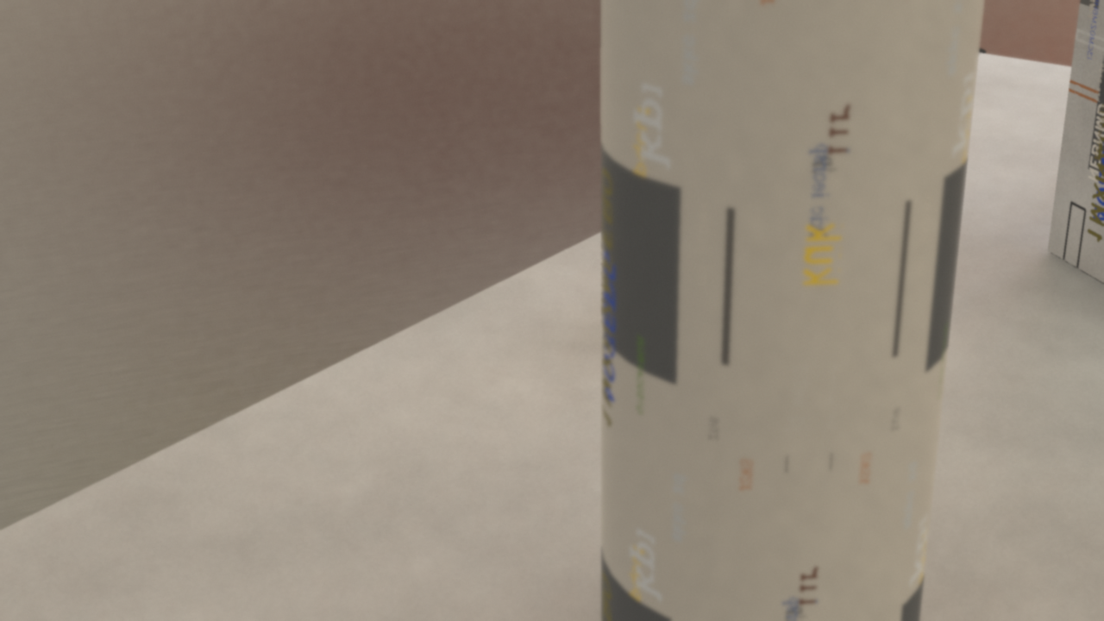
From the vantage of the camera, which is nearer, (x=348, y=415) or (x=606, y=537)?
(x=606, y=537)

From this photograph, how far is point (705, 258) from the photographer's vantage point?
20.4 cm

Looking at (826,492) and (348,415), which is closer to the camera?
(826,492)

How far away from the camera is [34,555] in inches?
12.02

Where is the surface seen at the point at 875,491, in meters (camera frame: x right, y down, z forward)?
(0.047, 0.026, 0.219)

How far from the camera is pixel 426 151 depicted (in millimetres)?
2249

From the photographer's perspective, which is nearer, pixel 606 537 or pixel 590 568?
pixel 606 537

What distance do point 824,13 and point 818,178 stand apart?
22 millimetres

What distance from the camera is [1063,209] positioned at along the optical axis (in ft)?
1.428

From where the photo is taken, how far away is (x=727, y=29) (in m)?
0.190

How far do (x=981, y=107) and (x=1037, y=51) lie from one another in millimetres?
2298

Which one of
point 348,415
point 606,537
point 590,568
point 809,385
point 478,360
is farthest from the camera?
point 478,360

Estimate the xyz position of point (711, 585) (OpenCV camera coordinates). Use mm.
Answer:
(24, 41, 224)

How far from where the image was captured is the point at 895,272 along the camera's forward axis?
0.671 feet

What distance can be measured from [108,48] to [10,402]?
1.471 meters

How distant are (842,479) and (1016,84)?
1.433ft

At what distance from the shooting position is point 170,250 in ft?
6.226

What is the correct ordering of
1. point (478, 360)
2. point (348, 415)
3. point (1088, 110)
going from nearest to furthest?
point (348, 415), point (478, 360), point (1088, 110)

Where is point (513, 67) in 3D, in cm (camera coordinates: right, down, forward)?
(-6.8, -43.2, 267.7)

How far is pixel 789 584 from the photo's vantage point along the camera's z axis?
0.221 meters

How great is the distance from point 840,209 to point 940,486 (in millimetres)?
145

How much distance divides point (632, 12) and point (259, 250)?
1.736 metres

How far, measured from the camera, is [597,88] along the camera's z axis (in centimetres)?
254.8
